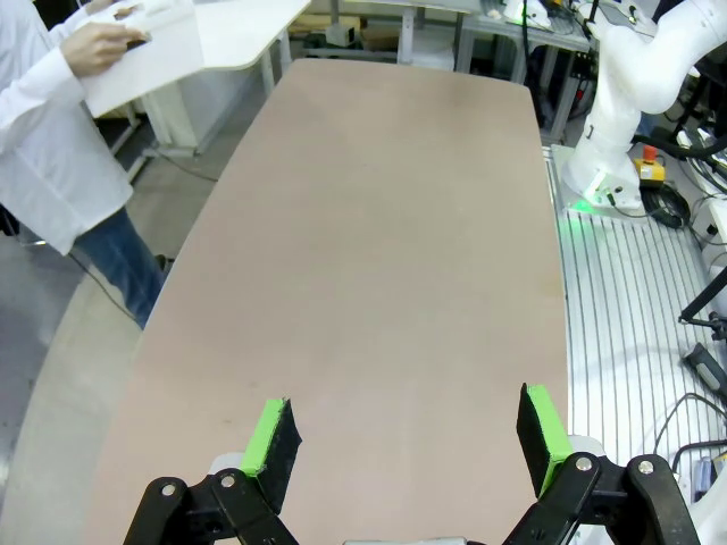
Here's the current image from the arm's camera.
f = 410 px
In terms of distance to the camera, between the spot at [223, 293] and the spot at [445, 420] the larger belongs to the spot at [223, 293].
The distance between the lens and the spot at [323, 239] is 632 mm.
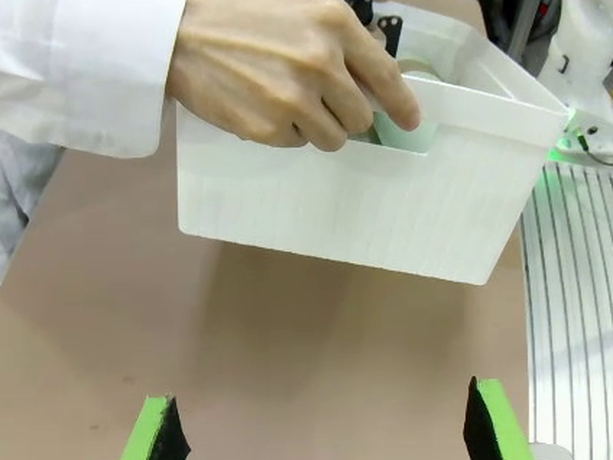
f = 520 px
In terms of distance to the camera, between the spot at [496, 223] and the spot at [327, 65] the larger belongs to the spot at [496, 223].
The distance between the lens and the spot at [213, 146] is 338 mm.
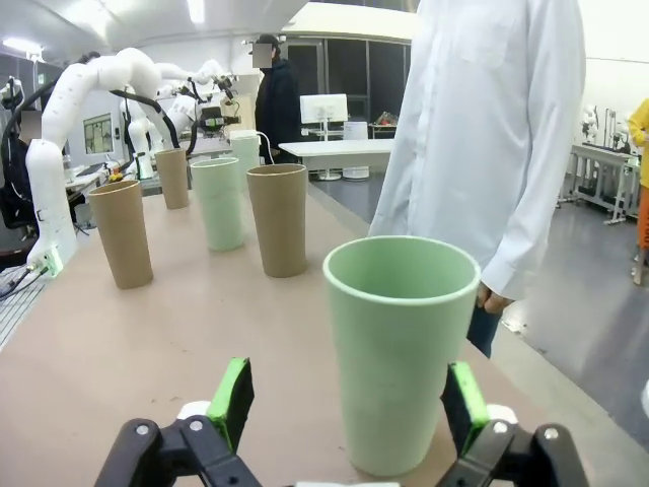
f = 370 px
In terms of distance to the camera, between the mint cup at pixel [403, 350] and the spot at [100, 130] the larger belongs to the spot at [100, 130].
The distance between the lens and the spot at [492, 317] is 773 mm.
